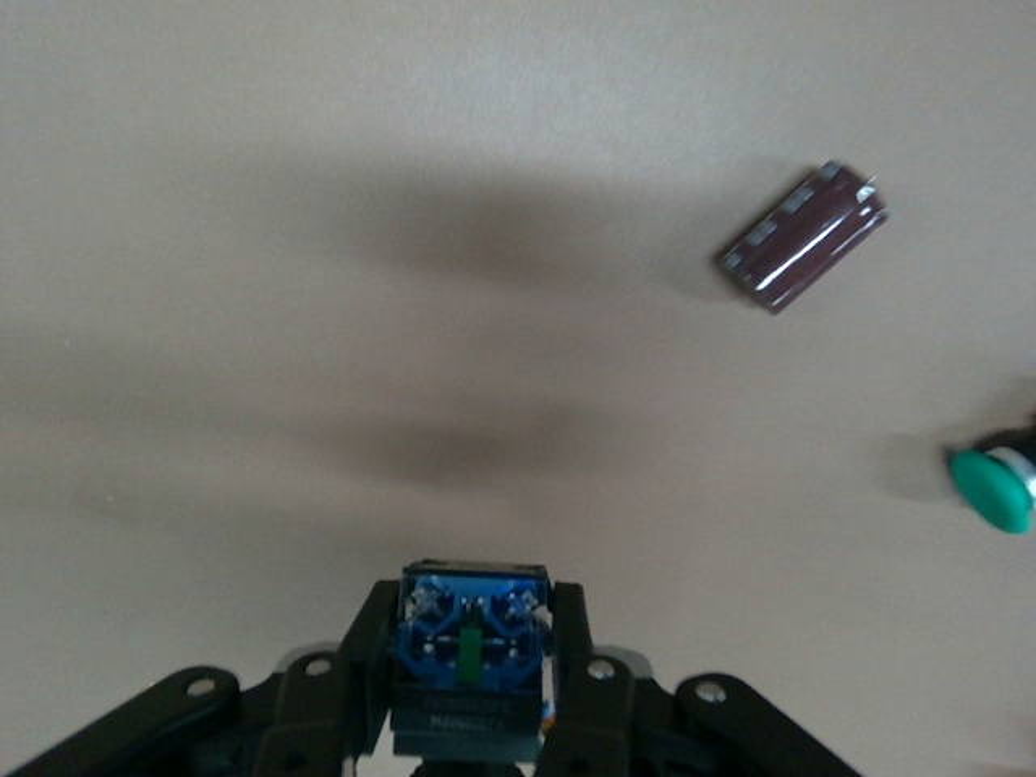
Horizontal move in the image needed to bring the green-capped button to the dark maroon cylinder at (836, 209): left.
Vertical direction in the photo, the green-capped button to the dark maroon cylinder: up.
